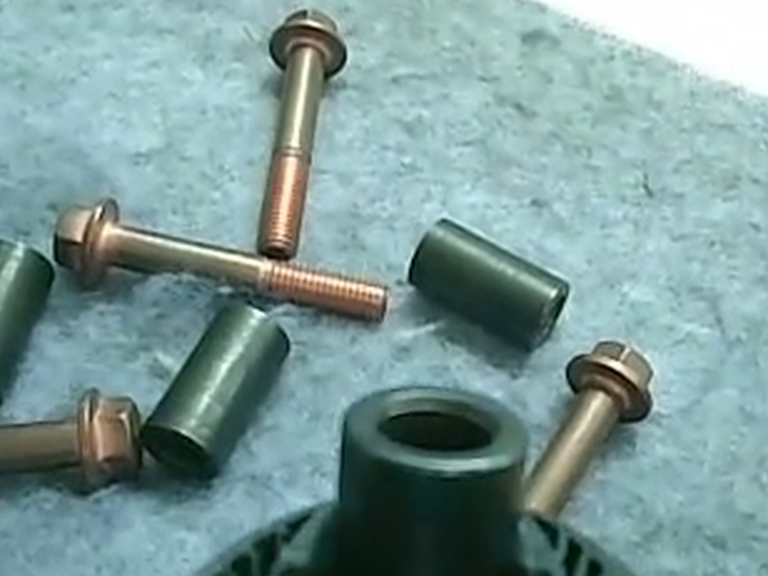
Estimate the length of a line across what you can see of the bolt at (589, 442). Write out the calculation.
Physical span ≈ 3.6 cm
Opposite edges: (569, 498), (624, 345)
Span in pixels = √((624 - 569)² + (498 - 345)²) = 163 px
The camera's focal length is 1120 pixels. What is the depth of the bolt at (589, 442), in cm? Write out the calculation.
Depth = focal length · physical span / span in pixels = 1120 · 3.6 / 163 = 24.7 cm
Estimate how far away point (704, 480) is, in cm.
24.8
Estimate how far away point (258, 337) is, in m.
0.241
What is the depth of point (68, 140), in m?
0.285
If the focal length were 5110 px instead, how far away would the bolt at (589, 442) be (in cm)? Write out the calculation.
Depth = focal length · physical span / span in pixels = 5110 · 3.6 / 163 = 112.9 cm
